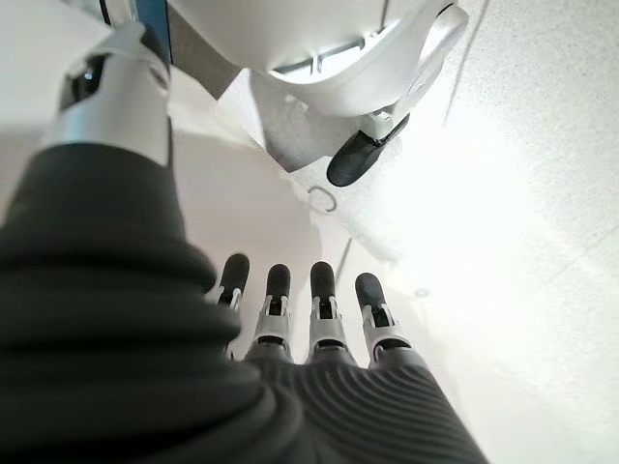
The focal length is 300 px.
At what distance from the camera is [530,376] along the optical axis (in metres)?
0.558

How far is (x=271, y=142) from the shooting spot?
62.3 cm

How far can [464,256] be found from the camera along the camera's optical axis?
568 millimetres

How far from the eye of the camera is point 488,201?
54.3 cm

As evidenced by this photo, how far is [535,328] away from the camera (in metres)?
0.552

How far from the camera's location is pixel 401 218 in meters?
0.585

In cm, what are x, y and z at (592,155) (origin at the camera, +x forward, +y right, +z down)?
(49.5, 48.1, -9.3)

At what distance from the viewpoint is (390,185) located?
22.89 inches

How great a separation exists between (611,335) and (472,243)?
0.266 m

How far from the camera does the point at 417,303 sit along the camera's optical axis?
60.0 centimetres

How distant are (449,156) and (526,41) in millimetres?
194

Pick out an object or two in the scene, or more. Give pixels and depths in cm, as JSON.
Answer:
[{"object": "pale floor", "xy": [523, 243], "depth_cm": 54.0}]

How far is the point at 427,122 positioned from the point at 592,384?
1.759ft

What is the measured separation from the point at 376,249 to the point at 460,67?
0.346 meters

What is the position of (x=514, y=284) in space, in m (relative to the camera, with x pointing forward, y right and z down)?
(0.553, 0.399, 0.126)
